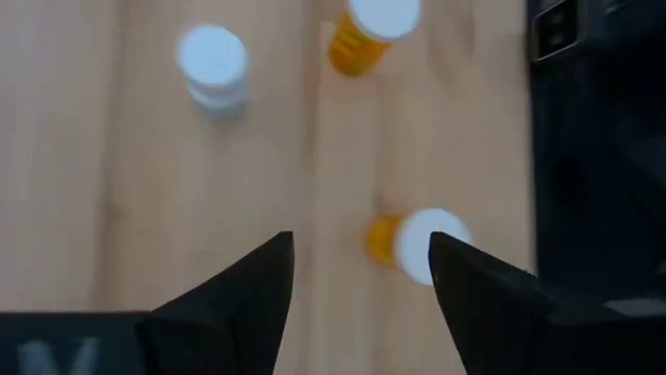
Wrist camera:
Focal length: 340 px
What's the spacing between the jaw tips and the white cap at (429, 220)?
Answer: 11.1 cm.
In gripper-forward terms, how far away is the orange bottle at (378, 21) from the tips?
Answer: About 12.3 cm.
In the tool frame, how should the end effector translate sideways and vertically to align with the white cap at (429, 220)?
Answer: To line the gripper up with the white cap at (429, 220) in its own frame, it should move 4.8 cm to the right and 3.3 cm down.
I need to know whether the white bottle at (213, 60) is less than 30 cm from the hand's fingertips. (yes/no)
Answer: yes
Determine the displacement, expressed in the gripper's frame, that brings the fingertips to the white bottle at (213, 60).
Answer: The fingertips will meet the white bottle at (213, 60) after a gripper-frame move of 7.3 cm to the left, 5.9 cm up and 8.9 cm forward.
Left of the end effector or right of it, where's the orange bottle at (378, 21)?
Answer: Pretty sure it's right.
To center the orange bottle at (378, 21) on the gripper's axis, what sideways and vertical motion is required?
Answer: Move the gripper 1.5 cm to the right and 8.2 cm up.
